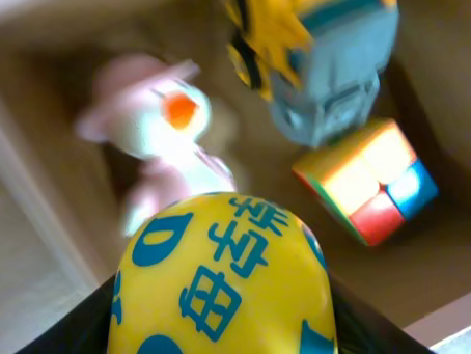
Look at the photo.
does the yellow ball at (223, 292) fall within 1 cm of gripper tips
no
